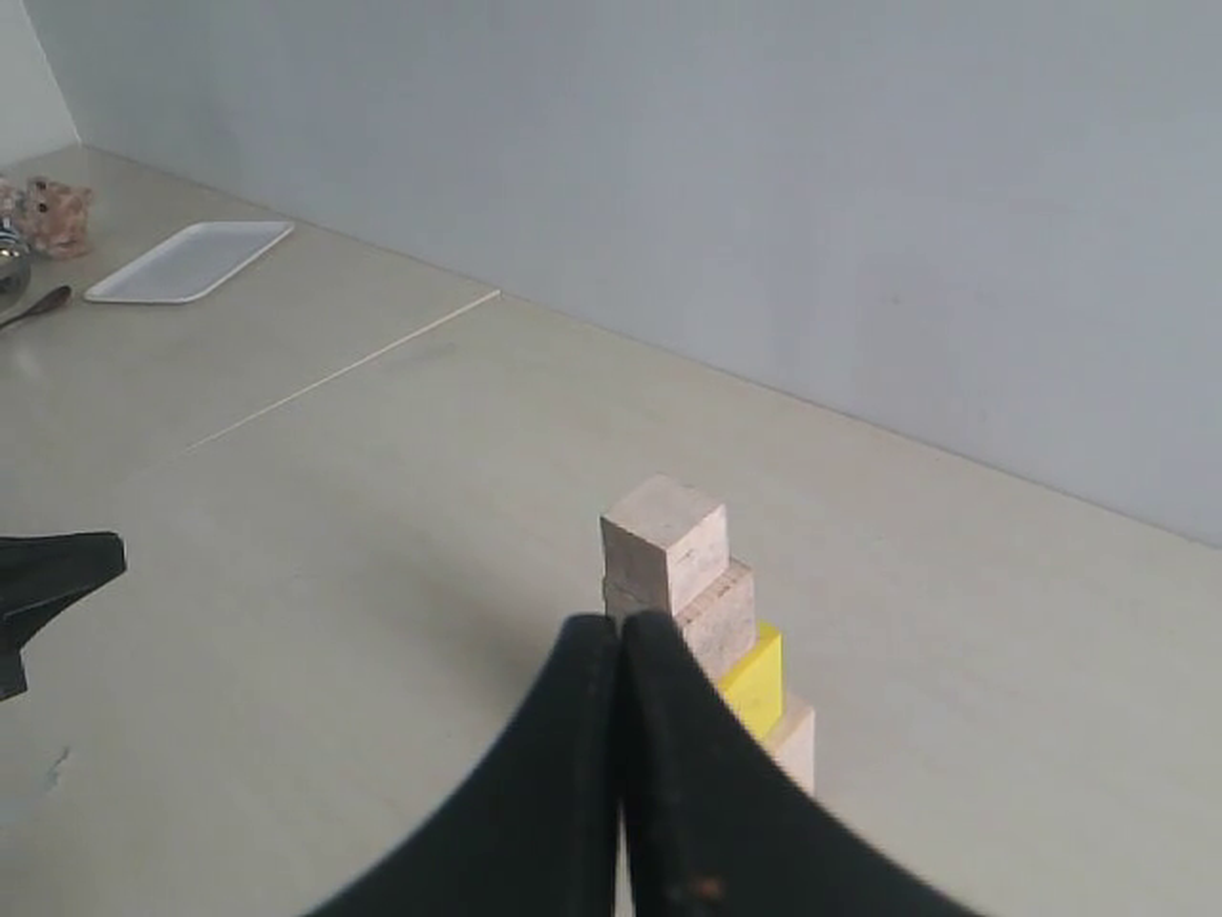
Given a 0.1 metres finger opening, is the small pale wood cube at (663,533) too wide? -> nope
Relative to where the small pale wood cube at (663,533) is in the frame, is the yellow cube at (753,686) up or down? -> down
